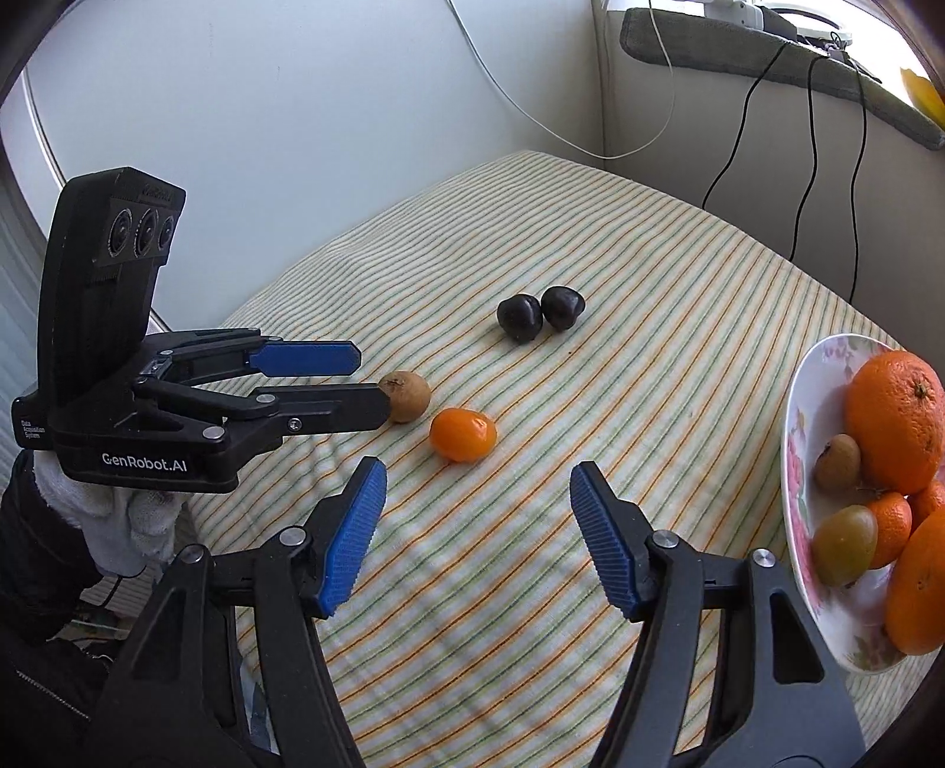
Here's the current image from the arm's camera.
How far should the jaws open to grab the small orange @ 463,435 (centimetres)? 2.9 centimetres
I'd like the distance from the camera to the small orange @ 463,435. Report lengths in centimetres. I'd estimate 15.2 centimetres.
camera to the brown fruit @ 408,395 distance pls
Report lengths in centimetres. I'd estimate 16.8 centimetres.
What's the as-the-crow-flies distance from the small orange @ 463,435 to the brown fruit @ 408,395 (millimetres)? It's about 35 millimetres.
